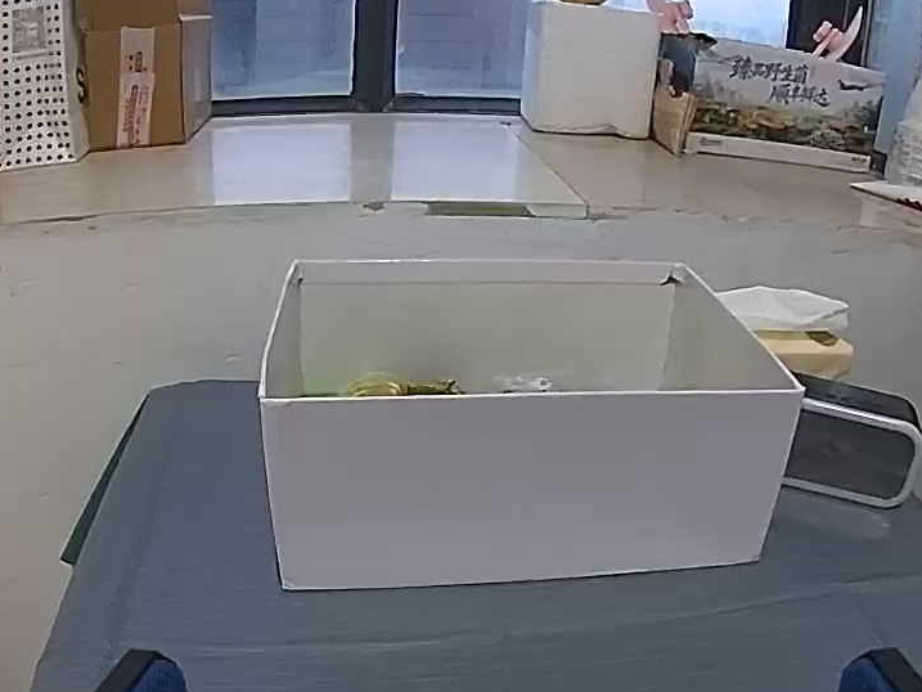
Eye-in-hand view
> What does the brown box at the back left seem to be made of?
It seems to be made of cardboard.
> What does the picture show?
An open white box with a few partly hidden items inside sits on a blue-grey cloth, with boxes and windows in the background.
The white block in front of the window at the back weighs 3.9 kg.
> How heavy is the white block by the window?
3.9 kg
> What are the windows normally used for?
Letting in light and air
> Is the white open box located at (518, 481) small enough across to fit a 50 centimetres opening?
yep
